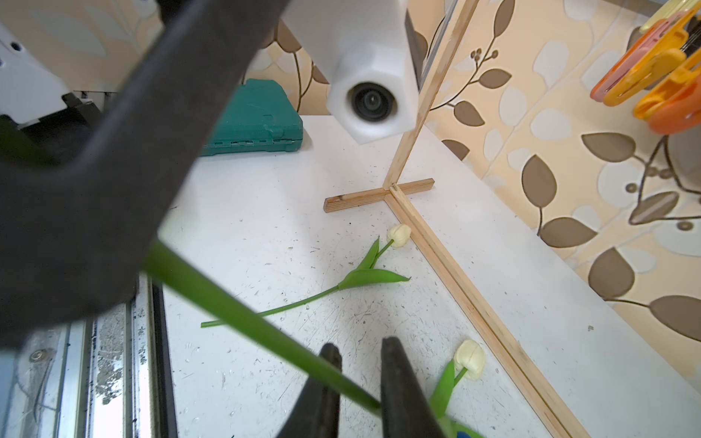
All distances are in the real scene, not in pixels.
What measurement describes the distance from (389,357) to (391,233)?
1.117ft

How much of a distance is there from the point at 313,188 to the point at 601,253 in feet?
1.909

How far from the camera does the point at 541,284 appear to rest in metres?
0.478

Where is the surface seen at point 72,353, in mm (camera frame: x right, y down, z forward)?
(-260, 117, 245)

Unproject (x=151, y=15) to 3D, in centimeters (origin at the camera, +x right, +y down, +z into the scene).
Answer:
(-33.3, -31.9, 42.2)

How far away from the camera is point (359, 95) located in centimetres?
10.2

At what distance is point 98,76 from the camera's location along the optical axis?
45.1 cm

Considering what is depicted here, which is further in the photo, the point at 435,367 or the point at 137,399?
the point at 435,367

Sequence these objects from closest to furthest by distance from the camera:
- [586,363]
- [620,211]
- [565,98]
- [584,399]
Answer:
[584,399], [586,363], [620,211], [565,98]

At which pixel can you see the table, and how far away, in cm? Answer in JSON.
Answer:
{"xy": [264, 226], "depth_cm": 39.3}

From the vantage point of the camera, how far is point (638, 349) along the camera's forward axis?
0.441 metres

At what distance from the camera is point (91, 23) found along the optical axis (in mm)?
403

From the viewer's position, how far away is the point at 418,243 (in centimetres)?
43.8

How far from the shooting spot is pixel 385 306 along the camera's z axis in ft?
1.186

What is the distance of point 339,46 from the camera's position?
90 mm

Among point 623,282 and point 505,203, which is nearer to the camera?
point 623,282

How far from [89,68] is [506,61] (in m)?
0.851

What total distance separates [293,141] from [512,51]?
555 millimetres
